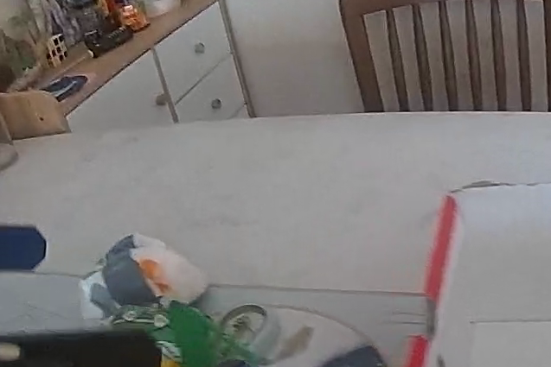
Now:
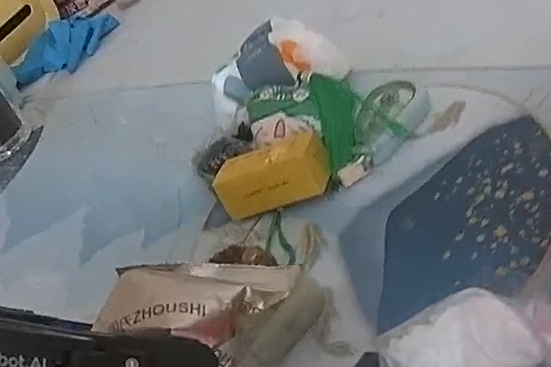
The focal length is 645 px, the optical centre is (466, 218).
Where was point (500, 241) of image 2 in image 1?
out of view
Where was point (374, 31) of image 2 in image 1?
[230, 239]
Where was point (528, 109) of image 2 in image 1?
[371, 338]
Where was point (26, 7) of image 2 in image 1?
out of view
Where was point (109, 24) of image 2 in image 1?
out of view
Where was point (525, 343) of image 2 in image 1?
out of view
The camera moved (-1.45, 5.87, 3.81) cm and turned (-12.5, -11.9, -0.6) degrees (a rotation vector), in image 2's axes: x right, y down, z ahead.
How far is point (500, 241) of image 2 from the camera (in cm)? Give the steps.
In image 1: out of view, so can't triangulate
Estimated depth ≈ 35.3 cm
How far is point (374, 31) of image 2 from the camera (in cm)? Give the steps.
In image 1: (230, 239)
Lens distortion: too large to triangulate
Estimated depth ≈ 56.1 cm
